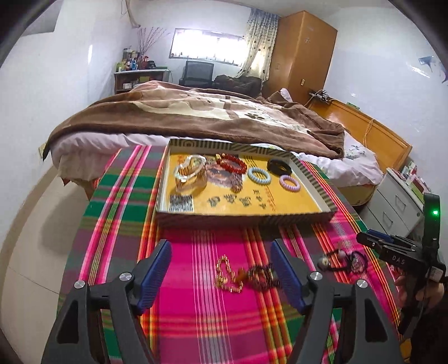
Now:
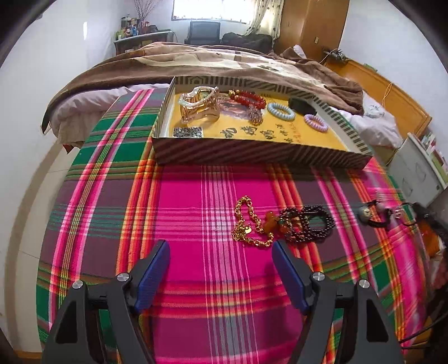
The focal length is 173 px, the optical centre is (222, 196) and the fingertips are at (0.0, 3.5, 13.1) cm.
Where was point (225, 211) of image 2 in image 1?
[209, 267]
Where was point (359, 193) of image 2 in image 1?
[322, 244]
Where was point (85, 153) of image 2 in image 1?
[95, 207]
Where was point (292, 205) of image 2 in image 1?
[259, 261]
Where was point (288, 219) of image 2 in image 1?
[254, 273]
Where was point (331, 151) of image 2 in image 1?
[296, 215]
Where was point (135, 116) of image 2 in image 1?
[136, 176]
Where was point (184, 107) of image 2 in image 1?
[179, 179]
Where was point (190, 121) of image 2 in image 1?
[183, 191]
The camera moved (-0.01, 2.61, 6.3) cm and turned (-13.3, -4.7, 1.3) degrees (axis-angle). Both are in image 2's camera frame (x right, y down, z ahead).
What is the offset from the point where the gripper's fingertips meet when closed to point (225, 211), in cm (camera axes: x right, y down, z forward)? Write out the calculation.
In image 1: (209, 267)
Lens distortion: too large to triangulate
Estimated depth: about 15.0 cm
Right of the camera = (x - centre x) * depth / focal length = (225 - 222) * 15.0 / 173 = 0.3 cm
Down from the camera = (y - centre y) * depth / focal length = (211 - 196) * 15.0 / 173 = 1.3 cm
From the fingertips = (right, down, depth) - fingertips = (0.3, 1.3, 15.0) - (0.0, 3.5, 13.1) = (0.3, -2.2, 1.9) cm
Would the fingertips close on that exact spot? no
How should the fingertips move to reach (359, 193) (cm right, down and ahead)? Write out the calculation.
In image 1: (322, 244)
Lens distortion: too large to triangulate
Estimated depth: about 18.9 cm
Right of the camera: about 19.7 cm
Down from the camera: about -0.4 cm
From the fingertips = (right, down, depth) - fingertips = (19.7, -0.4, 18.9) - (0.0, 3.5, 13.1) = (19.7, -3.9, 5.8) cm
Would the fingertips close on that exact spot? no
